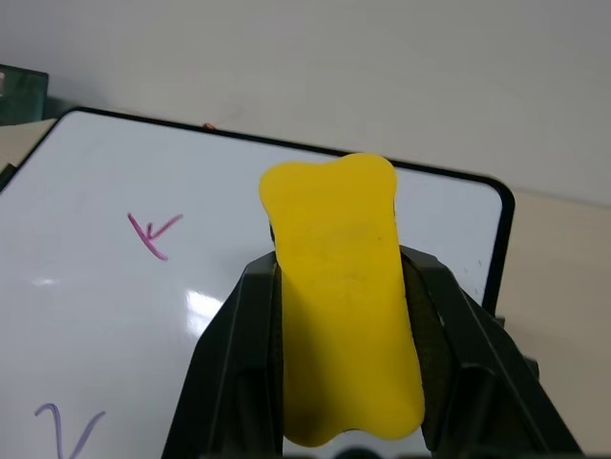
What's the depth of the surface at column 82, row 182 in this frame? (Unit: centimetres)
Looks like 22.0 cm.
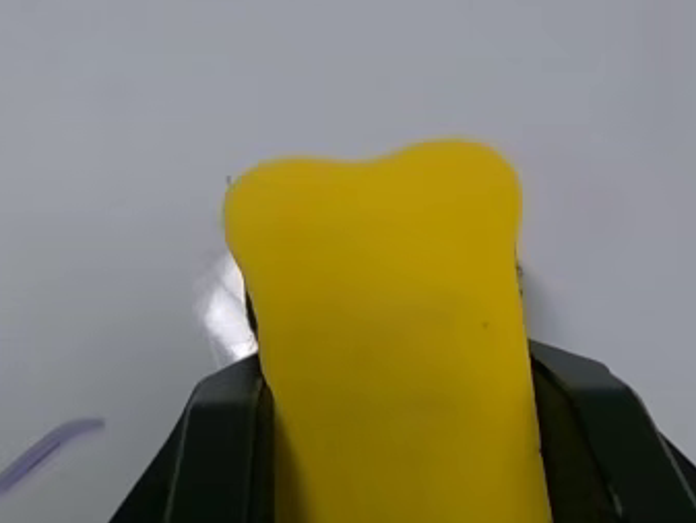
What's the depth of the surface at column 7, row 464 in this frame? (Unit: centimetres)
Looks like 11.2 cm.
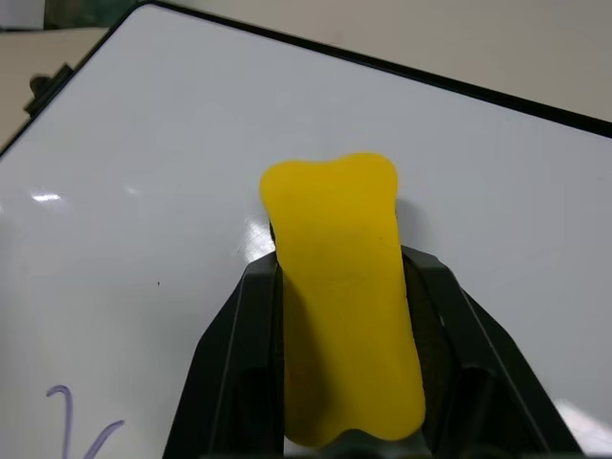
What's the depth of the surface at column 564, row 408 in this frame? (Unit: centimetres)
Looks like 8.9 cm.
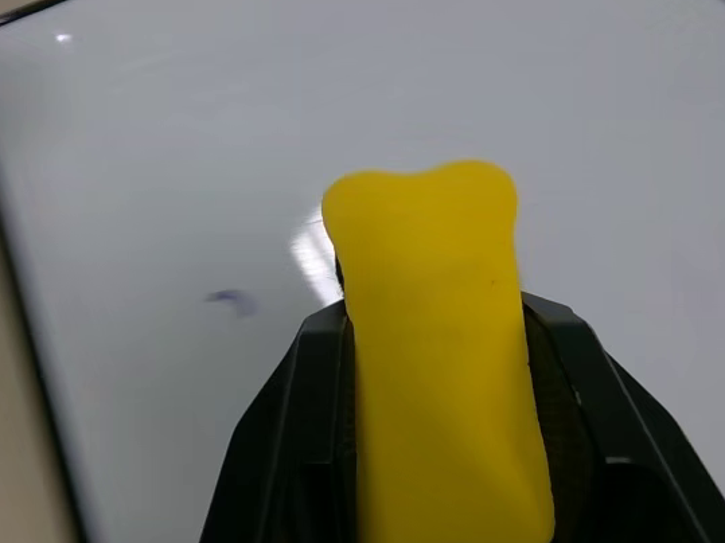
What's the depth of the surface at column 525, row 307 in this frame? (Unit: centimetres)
Looks like 9.0 cm.
